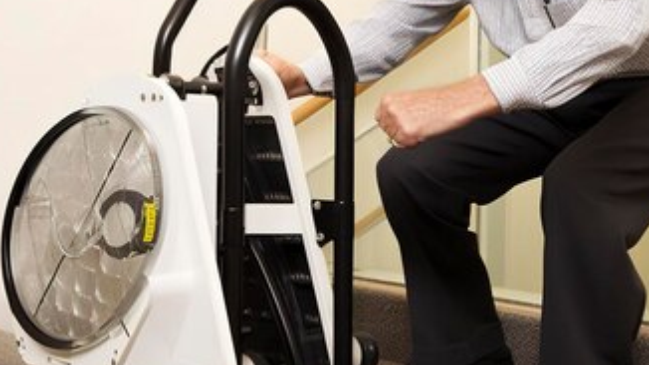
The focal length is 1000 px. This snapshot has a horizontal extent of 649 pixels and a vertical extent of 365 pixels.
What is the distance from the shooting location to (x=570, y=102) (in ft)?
5.58

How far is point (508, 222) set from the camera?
107 inches

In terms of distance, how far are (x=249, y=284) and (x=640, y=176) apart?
61 cm

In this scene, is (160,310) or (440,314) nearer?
(160,310)

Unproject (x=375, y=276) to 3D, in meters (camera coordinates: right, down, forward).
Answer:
(0.12, 0.23, 2.48)

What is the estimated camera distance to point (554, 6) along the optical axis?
165 centimetres

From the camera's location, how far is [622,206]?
58.5 inches

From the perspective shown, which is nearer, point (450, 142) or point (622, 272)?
point (622, 272)

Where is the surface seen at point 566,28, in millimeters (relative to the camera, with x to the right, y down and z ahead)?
(330, -210, 1379)

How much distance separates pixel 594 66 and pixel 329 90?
21.2 inches

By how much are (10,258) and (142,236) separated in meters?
0.33

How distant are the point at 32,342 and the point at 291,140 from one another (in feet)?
1.70

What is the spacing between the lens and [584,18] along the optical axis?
1.38 metres

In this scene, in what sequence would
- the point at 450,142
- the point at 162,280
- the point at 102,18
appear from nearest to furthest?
the point at 162,280
the point at 450,142
the point at 102,18

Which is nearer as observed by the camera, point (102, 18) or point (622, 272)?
point (622, 272)

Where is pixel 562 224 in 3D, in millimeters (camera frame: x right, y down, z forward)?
(339, 59, 1458)

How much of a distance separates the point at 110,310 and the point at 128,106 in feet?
1.00

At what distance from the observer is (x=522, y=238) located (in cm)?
270

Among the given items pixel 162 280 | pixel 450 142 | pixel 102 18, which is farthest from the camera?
pixel 102 18

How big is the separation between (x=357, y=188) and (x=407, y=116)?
1188 mm

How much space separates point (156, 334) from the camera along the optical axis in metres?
1.46

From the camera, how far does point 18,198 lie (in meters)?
1.65

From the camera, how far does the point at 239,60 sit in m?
1.42
